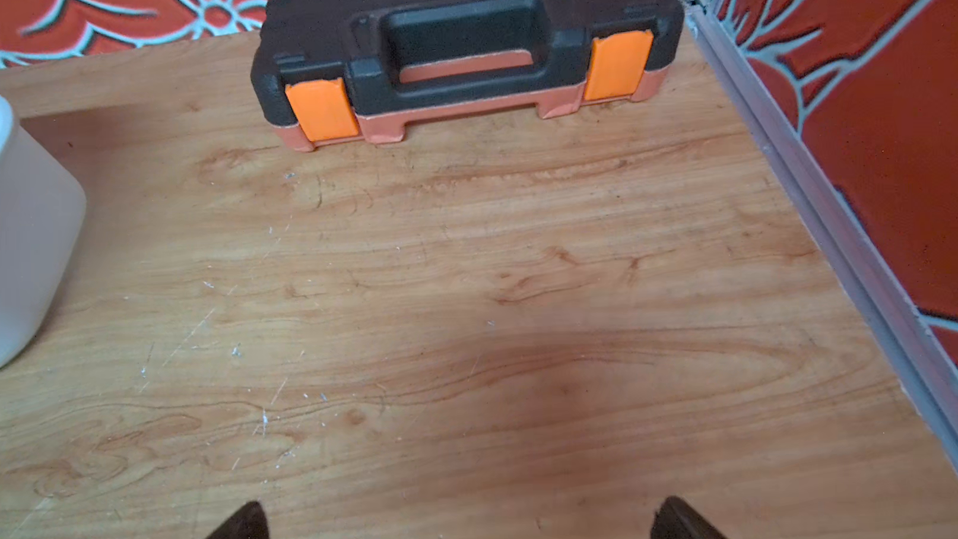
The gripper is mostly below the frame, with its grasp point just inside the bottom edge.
Query: What's the offset between my fingertips and the storage box located at (x=10, y=241), per axis of my own frame? Answer in inches.
Result: 9.7 to the left, 0.6 up and 5.5 forward
